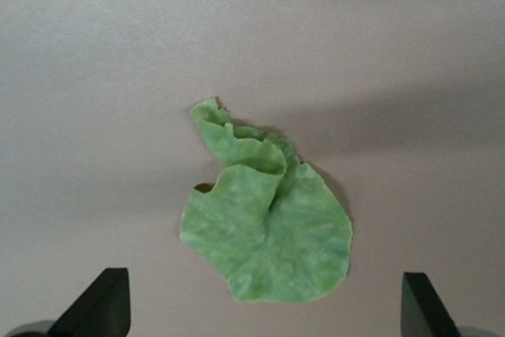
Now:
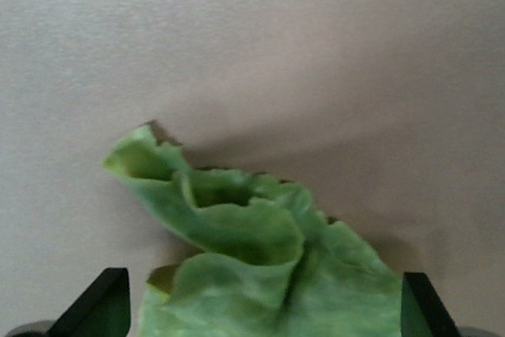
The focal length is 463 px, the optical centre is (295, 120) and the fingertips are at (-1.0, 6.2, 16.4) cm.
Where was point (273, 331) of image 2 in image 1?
[261, 225]
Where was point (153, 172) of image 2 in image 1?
[214, 121]
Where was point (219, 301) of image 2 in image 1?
[237, 196]
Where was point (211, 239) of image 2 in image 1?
[239, 158]
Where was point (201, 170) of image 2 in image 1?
[238, 126]
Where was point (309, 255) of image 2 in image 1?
[287, 179]
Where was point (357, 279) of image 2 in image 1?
[312, 196]
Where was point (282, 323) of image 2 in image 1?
[267, 221]
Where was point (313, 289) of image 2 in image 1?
[287, 201]
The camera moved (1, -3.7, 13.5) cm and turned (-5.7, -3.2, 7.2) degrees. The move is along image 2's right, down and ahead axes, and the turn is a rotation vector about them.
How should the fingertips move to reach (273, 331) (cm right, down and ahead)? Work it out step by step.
In image 1: (261, 225)
Lens distortion: small
Corrected for the turn = (261, 225) rotated by (5.7, 3.2, -7.2) degrees = (298, 179)
Shift in y = 179 - 331 = -152 px
Pixels from centre = 179 - 120 = 59 px
Depth = (focal length × move down - pixels from centre × move ahead) / shift = (463 × (-3.7) - 59 × 13.5) / (-152) = (-1713.1 - 796.5) / (-152) = -2509.6 / (-152) = 16.5 cm
Right of the camera = (x - centre x) × depth / focal length = (273 - 295) × 16.5 / 463 = -0.8 cm
Down from the camera = (y - centre y) × depth / focal length = (331 - 120) × 16.5 / 463 = 7.5 cm
Offset = (right, down, depth) - fingertips = (-0.8, 7.5, 16.5) - (-1.0, 6.2, 16.4) = (0.2, 1.3, 0.1) cm
Between the fingers? maybe
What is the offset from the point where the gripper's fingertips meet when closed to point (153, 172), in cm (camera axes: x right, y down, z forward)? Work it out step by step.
In image 1: (214, 121)
Lens distortion: small
Corrected for the turn = (214, 121) rotated by (5.7, 3.2, -7.2) degrees = (238, 84)
Shift in y = 84 - 172 = -88 px
Pixels from centre = 84 - 120 = -36 px
Depth = (focal length × move down - pixels from centre × move ahead) / shift = (463 × (-3.7) - (-36) × 13.5) / (-88) = (-1713.1 - (-486)) / (-88) = -1227.1 / (-88) = 13.9 cm
Right of the camera = (x - centre x) × depth / focal length = (153 - 295) × 13.9 / 463 = -4.3 cm
Down from the camera = (y - centre y) × depth / focal length = (172 - 120) × 13.9 / 463 = 1.6 cm
Offset = (right, down, depth) - fingertips = (-4.3, 1.6, 13.9) - (-1.0, 6.2, 16.4) = (-3.3, -4.6, -2.5) cm
Between the fingers? no
